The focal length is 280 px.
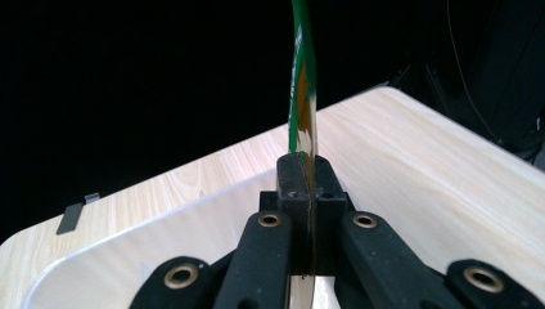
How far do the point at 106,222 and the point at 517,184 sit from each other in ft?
1.565

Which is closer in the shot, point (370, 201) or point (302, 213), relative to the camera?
point (302, 213)

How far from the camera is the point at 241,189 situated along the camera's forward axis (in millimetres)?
236

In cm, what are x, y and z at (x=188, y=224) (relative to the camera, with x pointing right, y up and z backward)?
(-7.0, -5.8, -23.4)

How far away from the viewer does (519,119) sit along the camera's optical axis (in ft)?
3.300

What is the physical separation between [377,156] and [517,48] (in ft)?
3.102

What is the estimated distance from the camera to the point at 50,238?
34.4 centimetres

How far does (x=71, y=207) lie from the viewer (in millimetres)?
376

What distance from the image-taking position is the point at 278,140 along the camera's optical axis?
41.1 centimetres

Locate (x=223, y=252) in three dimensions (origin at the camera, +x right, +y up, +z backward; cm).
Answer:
(-4.7, -9.4, -26.8)

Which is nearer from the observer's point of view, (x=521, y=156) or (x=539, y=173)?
(x=539, y=173)

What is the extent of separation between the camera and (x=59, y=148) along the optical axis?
726mm

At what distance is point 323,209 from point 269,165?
0.985 ft

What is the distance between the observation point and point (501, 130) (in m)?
1.072

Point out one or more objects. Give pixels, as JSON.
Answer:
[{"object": "bag", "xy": [302, 83]}]

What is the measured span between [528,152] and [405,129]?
3.455 feet

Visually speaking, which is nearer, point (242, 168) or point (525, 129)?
point (242, 168)

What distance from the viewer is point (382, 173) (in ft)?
1.104
